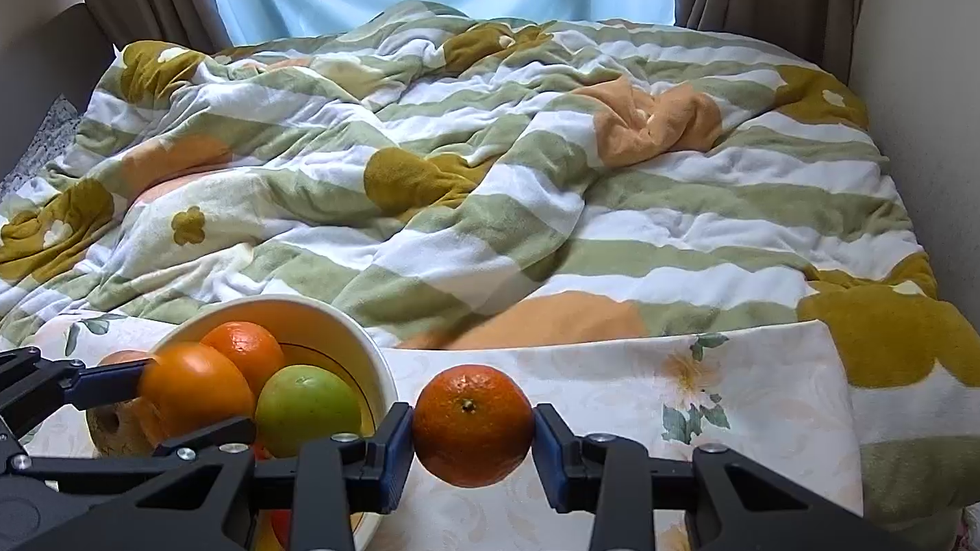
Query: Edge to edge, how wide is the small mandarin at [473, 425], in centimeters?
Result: 3.1 cm
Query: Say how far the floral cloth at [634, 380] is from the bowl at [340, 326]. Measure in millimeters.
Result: 162 mm
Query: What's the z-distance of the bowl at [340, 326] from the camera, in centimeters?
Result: 27.0 cm
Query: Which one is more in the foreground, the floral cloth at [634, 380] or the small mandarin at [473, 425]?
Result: The small mandarin
